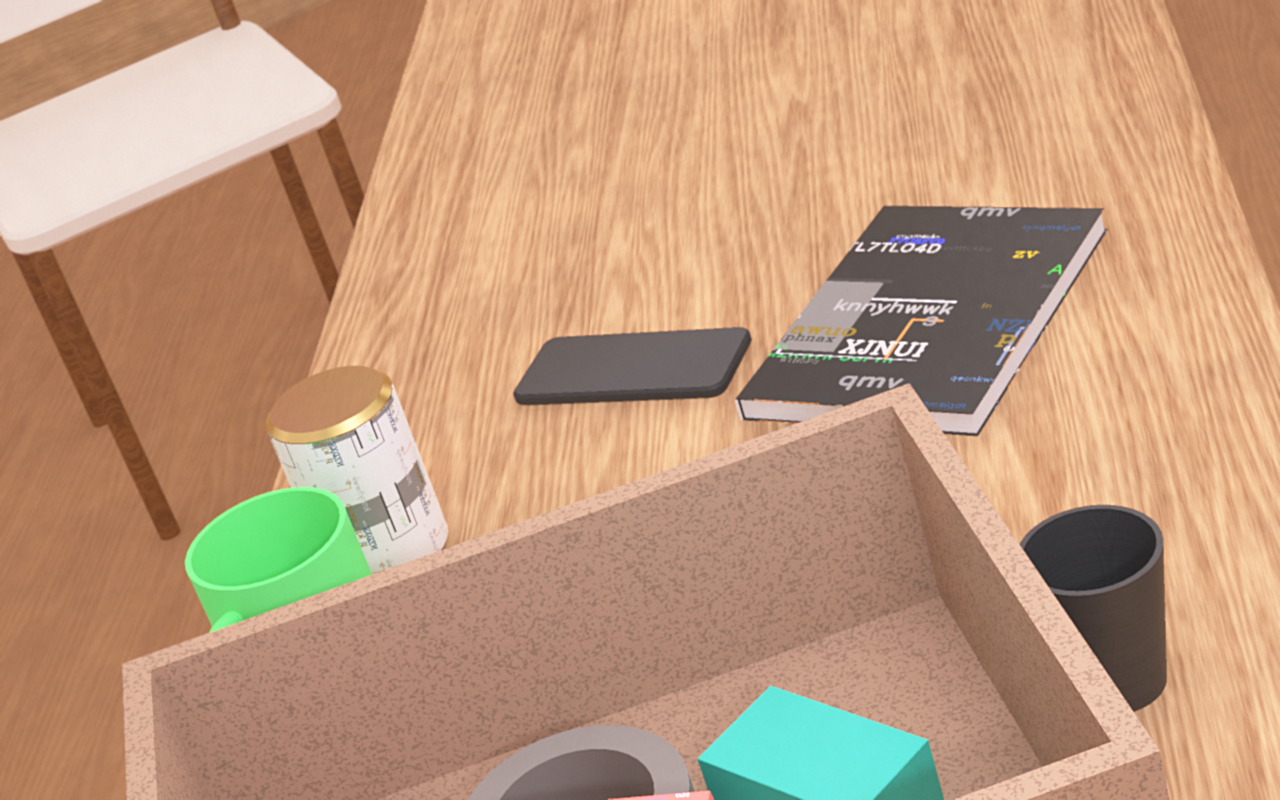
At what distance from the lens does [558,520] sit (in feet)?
3.619

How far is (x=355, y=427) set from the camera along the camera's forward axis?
1.260 metres

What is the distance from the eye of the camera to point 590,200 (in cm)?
166.5

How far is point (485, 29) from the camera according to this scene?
2.003 meters

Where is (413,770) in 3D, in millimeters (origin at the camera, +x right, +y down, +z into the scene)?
(-112, 184, 1149)

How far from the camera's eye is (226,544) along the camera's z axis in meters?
1.241

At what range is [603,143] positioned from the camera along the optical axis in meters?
1.741

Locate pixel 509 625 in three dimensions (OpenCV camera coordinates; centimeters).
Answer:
(-6.3, 10.9, 112.1)

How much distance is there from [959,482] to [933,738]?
12.7 centimetres

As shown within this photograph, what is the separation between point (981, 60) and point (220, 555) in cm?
73.0

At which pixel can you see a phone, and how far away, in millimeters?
[634, 367], 1431 millimeters

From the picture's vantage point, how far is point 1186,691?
1065 mm

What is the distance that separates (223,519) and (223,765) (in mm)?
161

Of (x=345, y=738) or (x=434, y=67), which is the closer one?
(x=345, y=738)

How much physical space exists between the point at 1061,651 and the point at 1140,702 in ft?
0.502

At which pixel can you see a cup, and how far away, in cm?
[1118,609], 102.2 cm

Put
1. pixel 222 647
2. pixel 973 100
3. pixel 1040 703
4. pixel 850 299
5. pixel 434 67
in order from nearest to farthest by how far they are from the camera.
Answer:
pixel 1040 703 → pixel 222 647 → pixel 850 299 → pixel 973 100 → pixel 434 67

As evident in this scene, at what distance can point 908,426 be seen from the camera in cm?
109.0

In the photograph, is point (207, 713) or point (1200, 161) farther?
point (1200, 161)
